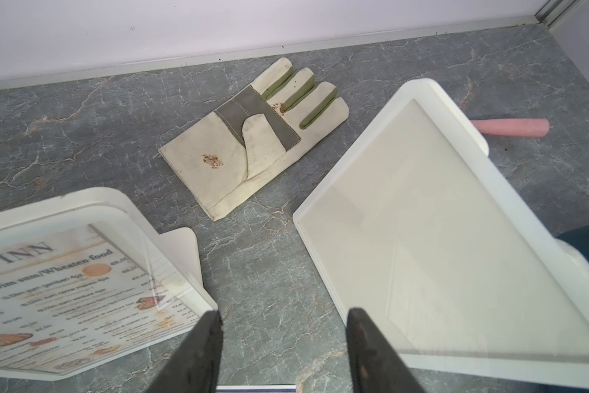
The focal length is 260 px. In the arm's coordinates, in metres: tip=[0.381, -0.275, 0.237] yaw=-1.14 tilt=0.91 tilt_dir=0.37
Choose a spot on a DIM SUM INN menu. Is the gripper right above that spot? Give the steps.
DIM SUM INN menu: at (26, 294)
Where the gripper would land: (264, 314)
Gap right in the picture ≈ -0.140 m
Gap up in the picture ≈ 0.012 m
Picture right, in the arm's axes = (cos(yaw), sin(yaw)) = (cos(-1.14), sin(-1.14)) = (0.418, -0.909)
Picture up, in the arm's axes = (-sin(yaw), cos(yaw)) = (0.909, 0.418)
Move = gap right × picture right + gap up × picture up = -0.140 × (0.418, -0.909) + 0.012 × (0.909, 0.418) = (-0.048, 0.132) m
Target = tip + move = (0.381, -0.275) + (-0.048, 0.132) = (0.333, -0.143) m
Length of the move = √((-0.048)² + 0.132²) = 0.140 m
Lined up (within 0.02 m)? 0.140 ≥ 0.02, so no
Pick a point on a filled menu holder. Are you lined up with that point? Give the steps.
Filled menu holder: at (130, 211)
Where the gripper would land: (264, 314)
Gap right in the picture ≈ -0.074 m
Gap up in the picture ≈ 0.047 m
Picture right, in the arm's axes = (cos(yaw), sin(yaw)) = (cos(-1.14), sin(-1.14)) = (0.418, -0.909)
Picture up, in the arm's axes = (-sin(yaw), cos(yaw)) = (0.909, 0.418)
Move = gap right × picture right + gap up × picture up = -0.074 × (0.418, -0.909) + 0.047 × (0.909, 0.418) = (0.012, 0.087) m
Target = tip + move = (0.381, -0.275) + (0.012, 0.087) = (0.393, -0.188) m
Length of the move = √(0.012² + 0.087²) = 0.088 m
Lined up (within 0.02 m)? 0.088 ≥ 0.02, so no
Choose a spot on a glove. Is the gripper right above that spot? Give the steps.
Glove: at (259, 138)
Where the gripper would land: (264, 314)
Gap right in the picture ≈ -0.014 m
Gap up in the picture ≈ 0.212 m
Picture right, in the arm's axes = (cos(yaw), sin(yaw)) = (cos(-1.14), sin(-1.14)) = (0.418, -0.909)
Picture up, in the arm's axes = (-sin(yaw), cos(yaw)) = (0.909, 0.418)
Move = gap right × picture right + gap up × picture up = -0.014 × (0.418, -0.909) + 0.212 × (0.909, 0.418) = (0.187, 0.101) m
Target = tip + move = (0.381, -0.275) + (0.187, 0.101) = (0.568, -0.174) m
Length of the move = √(0.187² + 0.101²) = 0.213 m
Lined up (within 0.02 m)? 0.213 ≥ 0.02, so no
